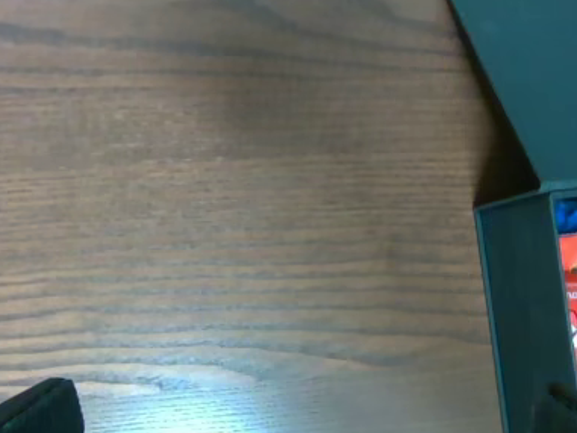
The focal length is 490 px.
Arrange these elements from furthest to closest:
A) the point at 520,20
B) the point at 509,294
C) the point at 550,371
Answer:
1. the point at 520,20
2. the point at 509,294
3. the point at 550,371

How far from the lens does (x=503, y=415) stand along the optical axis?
31.6cm

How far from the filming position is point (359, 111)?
33.1 cm

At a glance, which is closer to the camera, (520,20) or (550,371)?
(550,371)

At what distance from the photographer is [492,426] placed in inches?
12.47

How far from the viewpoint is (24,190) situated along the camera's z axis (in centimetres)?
30.9

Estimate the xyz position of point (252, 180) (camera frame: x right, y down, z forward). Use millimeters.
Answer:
(-23, -23, 321)

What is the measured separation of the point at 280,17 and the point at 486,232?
19.7 cm

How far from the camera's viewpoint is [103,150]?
1.034 feet

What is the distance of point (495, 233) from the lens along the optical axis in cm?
30.6

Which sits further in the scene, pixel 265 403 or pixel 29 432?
pixel 265 403

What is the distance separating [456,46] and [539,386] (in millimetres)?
228

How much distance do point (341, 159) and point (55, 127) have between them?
0.601 ft

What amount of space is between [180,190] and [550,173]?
21.4 cm

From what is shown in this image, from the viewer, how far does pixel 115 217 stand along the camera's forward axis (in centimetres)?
31.2

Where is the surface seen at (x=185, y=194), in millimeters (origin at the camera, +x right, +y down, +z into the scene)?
(-65, -14, 316)

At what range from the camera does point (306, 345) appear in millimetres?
313

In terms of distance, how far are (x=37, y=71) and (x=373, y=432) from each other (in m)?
0.31

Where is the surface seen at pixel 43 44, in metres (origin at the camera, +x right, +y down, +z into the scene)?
(-0.156, -0.109, 0.319)

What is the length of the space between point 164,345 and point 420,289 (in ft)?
0.55

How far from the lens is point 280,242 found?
31.8 centimetres

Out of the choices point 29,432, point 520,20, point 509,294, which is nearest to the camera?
point 29,432

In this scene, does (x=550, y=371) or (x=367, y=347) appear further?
(x=367, y=347)
